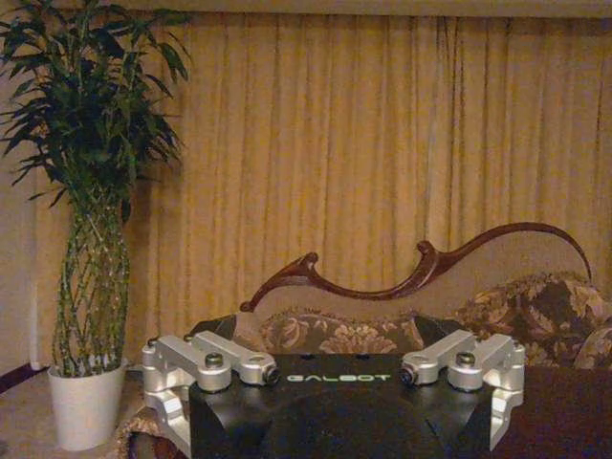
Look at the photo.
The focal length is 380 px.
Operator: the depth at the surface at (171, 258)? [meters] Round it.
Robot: About 2.4 meters.
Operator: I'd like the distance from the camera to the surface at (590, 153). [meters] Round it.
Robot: About 2.3 meters.
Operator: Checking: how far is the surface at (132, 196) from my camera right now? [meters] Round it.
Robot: About 2.4 meters.
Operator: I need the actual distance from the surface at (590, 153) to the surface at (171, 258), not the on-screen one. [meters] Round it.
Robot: About 2.7 meters.
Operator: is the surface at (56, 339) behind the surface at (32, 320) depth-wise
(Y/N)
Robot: N.
